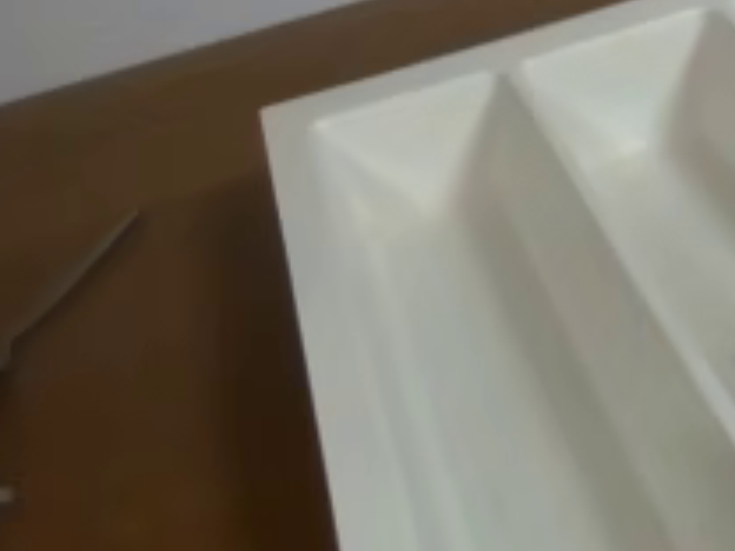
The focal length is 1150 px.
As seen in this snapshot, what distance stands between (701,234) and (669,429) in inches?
4.96

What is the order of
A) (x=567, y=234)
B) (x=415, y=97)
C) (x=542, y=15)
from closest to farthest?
(x=567, y=234) < (x=415, y=97) < (x=542, y=15)

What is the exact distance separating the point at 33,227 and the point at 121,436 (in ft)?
0.519

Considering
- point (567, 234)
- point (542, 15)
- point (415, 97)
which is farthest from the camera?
point (542, 15)

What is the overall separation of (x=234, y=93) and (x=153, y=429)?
22.6cm

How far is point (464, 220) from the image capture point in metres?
0.426

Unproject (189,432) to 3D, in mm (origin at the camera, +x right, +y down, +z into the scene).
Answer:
(-57, 50, 377)

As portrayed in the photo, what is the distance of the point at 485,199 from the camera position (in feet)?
1.387

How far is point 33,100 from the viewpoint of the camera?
0.617m

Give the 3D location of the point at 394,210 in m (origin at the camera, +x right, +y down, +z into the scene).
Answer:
(0.010, -0.025, 0.429)

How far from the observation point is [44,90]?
24.47 inches

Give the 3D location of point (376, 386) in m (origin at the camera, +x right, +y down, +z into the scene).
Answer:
(0.003, 0.027, 0.290)

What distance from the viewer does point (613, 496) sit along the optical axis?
0.313 m

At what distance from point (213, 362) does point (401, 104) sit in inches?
4.42

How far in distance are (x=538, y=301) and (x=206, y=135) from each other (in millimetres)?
216

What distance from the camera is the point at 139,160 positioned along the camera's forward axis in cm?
53.2

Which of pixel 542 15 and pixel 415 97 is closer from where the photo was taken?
pixel 415 97

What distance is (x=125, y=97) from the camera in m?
0.592

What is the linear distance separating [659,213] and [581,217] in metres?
0.080

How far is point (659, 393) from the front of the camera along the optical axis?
29.1cm

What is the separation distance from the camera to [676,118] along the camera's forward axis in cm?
43.7

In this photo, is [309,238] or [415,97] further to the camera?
[415,97]
